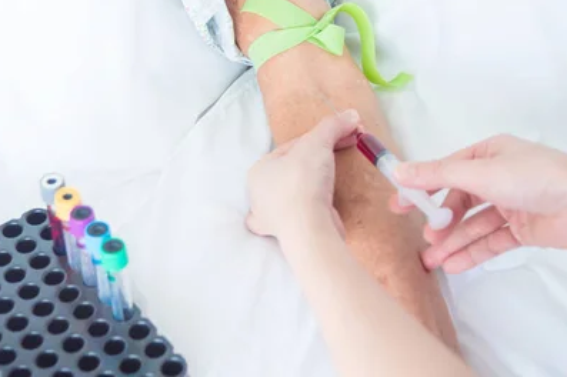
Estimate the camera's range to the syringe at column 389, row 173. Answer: 85.5 centimeters.
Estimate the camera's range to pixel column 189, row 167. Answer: 98.5 centimeters.
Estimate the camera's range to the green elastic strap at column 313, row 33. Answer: 102.7 centimeters.
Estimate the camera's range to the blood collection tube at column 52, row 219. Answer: 86.3 centimeters.
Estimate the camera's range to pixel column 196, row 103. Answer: 107.0 centimeters.
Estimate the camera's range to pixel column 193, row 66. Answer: 108.8 centimeters.
